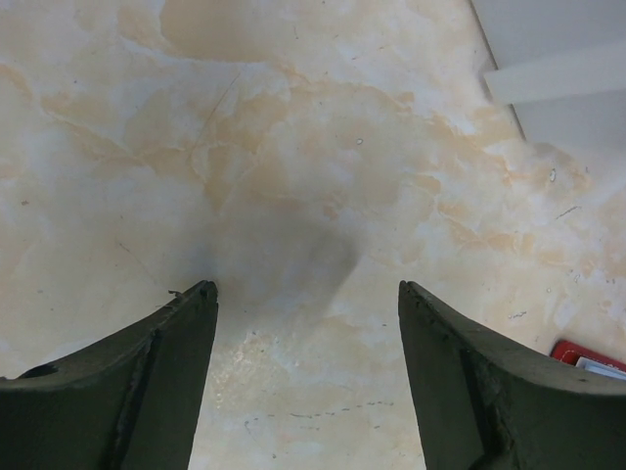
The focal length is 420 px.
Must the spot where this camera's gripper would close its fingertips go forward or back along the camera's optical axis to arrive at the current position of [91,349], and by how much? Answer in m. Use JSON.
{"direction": "back", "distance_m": 0.063}

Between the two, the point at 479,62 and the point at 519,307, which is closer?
the point at 479,62

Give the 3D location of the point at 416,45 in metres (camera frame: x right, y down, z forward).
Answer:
(0.040, -0.073, 0.163)

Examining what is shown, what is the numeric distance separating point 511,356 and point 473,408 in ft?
0.041

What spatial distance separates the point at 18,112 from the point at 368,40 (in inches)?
4.67

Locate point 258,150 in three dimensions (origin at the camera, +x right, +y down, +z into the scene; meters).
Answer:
(-0.019, -0.030, 0.150)

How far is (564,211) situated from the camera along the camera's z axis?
20.7cm

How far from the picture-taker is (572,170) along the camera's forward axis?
0.204 meters

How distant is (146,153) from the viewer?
0.449 ft

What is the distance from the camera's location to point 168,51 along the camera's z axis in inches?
5.26

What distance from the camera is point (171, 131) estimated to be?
13.8cm

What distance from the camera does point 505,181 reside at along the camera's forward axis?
0.626 feet

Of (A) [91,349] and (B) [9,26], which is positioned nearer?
(A) [91,349]

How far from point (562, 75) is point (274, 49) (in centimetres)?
10.4

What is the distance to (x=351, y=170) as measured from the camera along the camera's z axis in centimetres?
16.3

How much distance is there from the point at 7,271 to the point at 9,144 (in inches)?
1.54

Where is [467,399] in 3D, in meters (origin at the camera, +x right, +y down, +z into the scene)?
(0.031, 0.033, 0.085)

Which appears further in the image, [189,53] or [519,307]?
[519,307]

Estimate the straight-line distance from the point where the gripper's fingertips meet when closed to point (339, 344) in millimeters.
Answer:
40

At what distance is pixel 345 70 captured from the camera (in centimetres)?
15.5

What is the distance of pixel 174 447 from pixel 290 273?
0.246 feet

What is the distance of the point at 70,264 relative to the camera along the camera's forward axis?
5.31 inches

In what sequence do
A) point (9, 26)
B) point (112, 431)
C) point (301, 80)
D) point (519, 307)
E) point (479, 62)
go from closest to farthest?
point (112, 431)
point (9, 26)
point (301, 80)
point (479, 62)
point (519, 307)

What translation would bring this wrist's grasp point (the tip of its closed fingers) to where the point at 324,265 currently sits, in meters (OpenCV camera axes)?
(0.007, -0.007, 0.018)

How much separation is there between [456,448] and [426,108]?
12.6 centimetres

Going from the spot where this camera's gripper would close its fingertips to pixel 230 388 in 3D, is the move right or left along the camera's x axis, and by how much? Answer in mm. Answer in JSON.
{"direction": "left", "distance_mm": 29}

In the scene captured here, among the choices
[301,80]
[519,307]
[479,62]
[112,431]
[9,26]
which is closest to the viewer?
[112,431]
